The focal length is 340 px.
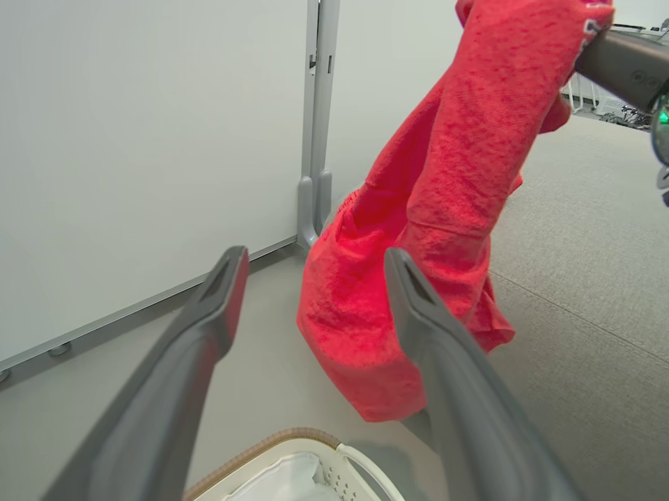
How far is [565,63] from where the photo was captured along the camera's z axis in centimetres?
15.1

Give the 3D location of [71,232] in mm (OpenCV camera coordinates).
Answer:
(-413, -29, 491)

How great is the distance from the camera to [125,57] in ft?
1.44

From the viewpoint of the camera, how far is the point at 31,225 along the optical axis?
44.5cm

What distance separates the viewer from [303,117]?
72.5cm

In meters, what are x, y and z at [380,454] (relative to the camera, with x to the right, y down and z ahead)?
(0.073, 0.319, 0.540)

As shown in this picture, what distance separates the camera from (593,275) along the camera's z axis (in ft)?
1.27

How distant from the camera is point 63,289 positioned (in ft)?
1.71

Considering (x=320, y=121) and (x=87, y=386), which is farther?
(x=320, y=121)

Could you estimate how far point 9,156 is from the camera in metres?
0.39

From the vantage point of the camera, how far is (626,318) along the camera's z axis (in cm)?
35.5

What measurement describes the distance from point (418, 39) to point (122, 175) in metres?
0.79

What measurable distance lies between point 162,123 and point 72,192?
173 mm

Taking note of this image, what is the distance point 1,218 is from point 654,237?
0.86 metres

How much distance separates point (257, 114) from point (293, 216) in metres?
0.28

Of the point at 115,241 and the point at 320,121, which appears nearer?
the point at 115,241

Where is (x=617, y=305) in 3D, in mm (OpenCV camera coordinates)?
(292, 56, 363)

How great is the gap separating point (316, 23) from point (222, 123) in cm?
28.2

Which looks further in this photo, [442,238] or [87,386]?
[87,386]

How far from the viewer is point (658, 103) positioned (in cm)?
14.4

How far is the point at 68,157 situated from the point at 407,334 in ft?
1.82

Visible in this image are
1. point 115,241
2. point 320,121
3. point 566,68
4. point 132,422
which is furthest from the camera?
point 320,121

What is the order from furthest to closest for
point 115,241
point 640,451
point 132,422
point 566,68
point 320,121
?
point 320,121 → point 115,241 → point 640,451 → point 566,68 → point 132,422
